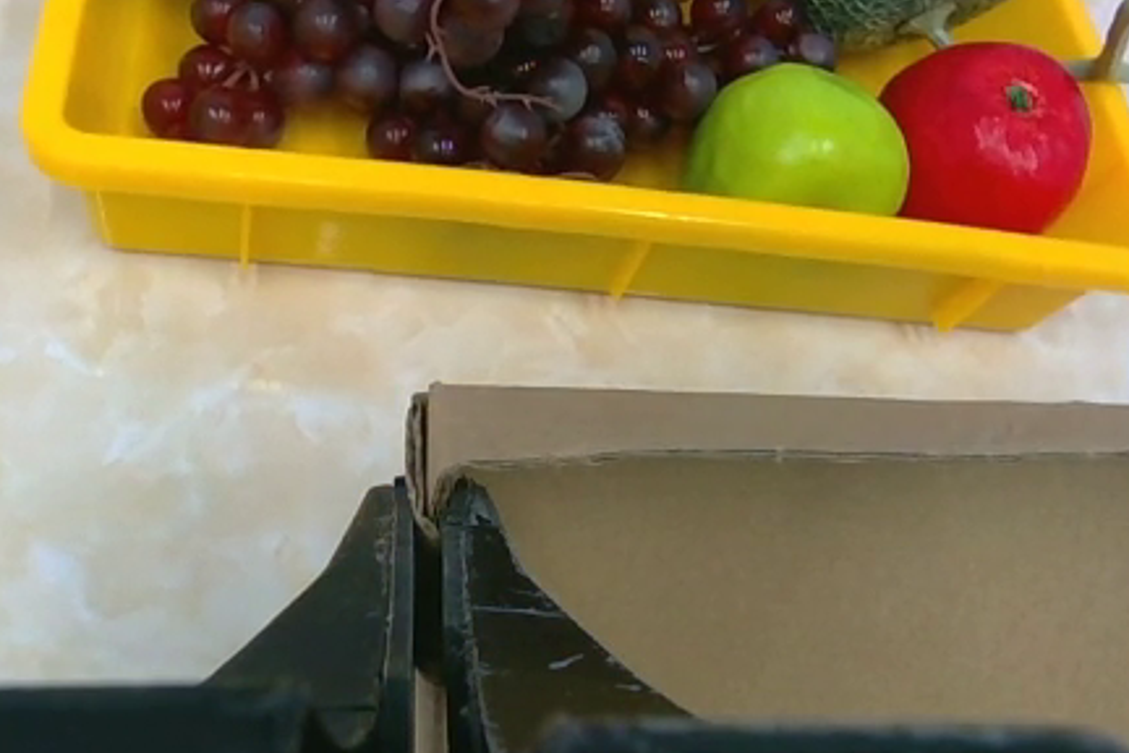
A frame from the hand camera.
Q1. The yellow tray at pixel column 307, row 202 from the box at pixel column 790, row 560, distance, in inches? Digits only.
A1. 6.6

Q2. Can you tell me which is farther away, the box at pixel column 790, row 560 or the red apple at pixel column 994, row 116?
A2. red apple

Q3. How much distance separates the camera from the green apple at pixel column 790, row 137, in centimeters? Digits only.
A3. 32.2

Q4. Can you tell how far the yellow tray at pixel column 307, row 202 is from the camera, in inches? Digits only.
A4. 11.3

